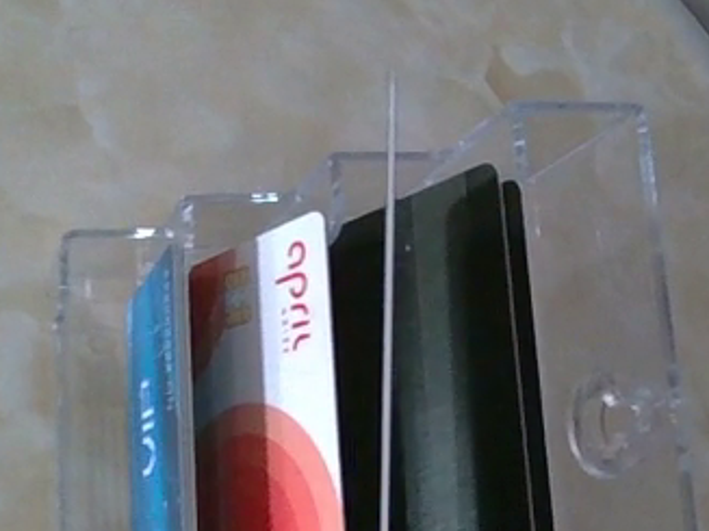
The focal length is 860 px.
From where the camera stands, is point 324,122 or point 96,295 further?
point 324,122

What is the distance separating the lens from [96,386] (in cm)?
20.4

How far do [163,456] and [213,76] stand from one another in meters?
0.113

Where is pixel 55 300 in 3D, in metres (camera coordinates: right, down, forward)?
(-0.072, 0.009, 0.208)

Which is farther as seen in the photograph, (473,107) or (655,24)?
(655,24)

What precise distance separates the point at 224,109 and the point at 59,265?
0.059m

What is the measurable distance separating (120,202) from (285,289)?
0.275ft

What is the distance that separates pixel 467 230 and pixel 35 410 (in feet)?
0.393

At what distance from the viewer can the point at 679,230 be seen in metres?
0.254

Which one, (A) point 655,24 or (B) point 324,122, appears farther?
(A) point 655,24

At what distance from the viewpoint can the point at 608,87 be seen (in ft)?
0.859

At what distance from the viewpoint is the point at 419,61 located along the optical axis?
0.818 feet

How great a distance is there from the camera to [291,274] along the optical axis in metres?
0.152

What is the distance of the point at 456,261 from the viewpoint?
0.439ft

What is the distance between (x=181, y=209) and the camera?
216mm

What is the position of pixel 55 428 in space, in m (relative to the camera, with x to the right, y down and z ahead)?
(-0.071, 0.038, 0.200)

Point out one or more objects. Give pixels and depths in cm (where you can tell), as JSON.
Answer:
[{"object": "clear rack", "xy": [627, 404]}, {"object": "credit cards", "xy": [276, 469], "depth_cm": 14.4}]

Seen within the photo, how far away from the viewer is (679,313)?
0.246 metres
